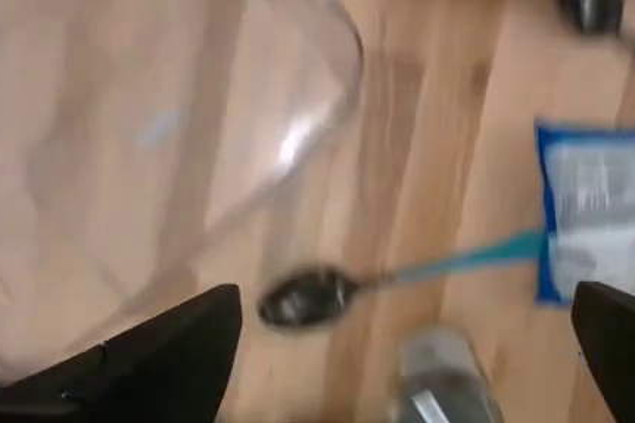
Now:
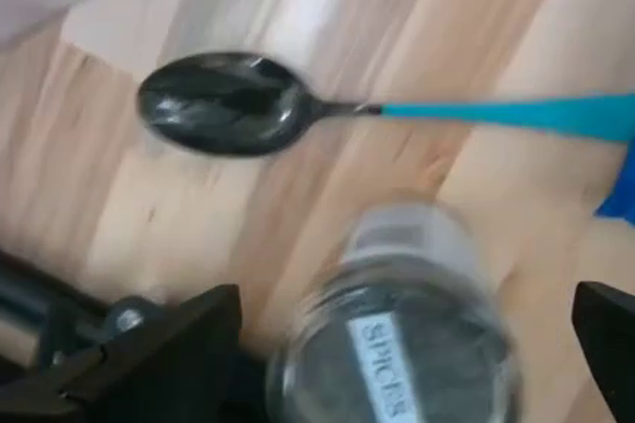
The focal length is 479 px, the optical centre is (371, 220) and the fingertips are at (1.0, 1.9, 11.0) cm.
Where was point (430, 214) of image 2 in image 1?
[439, 331]
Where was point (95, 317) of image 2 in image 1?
out of view
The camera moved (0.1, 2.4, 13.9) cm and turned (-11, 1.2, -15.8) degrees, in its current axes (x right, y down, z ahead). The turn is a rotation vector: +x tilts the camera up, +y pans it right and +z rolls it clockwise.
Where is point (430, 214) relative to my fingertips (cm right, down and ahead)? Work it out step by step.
Same point in image 1: (439, 331)
Lens distortion: small
With the camera's turn undone = (439, 331) rotated by (11, -1.2, 15.8) degrees = (408, 251)
Parallax in y = 251 − 214 = 37 px
Pixels from centre = 251 − 220 = 31 px
Depth = (focal length × move down − pixels from centre × move ahead) ÷ parallax = (479 × 2.4 − 31 × 13.9) ÷ 37 = (1149.6 − 430.9) ÷ 37 = 718.7 ÷ 37 = 19.4 cm
Right of the camera = (x − centre x) × depth ÷ focal length = (430 − 371) × 19.4 ÷ 479 = 2.4 cm
Down from the camera = (y − centre y) × depth ÷ focal length = (214 − 220) × 19.4 ÷ 479 = -0.2 cm
From the fingertips = (right, down, depth) − fingertips = (2.4, -0.2, 19.4) − (1.0, 1.9, 11.0) = (1.4, -2.1, 8.4) cm
Between the fingers? no
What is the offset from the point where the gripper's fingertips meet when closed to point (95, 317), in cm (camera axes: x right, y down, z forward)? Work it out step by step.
Same point in image 1: out of view, so can't triangulate
Estimated depth ≈ 21.4 cm
Right of the camera ≈ -12.5 cm
Down from the camera ≈ 4.4 cm
From the fingertips = (right, down, depth) − fingertips = (-12.5, 4.4, 21.4) − (1.0, 1.9, 11.0) = (-13.5, 2.5, 10.4) cm
Between the fingers? no
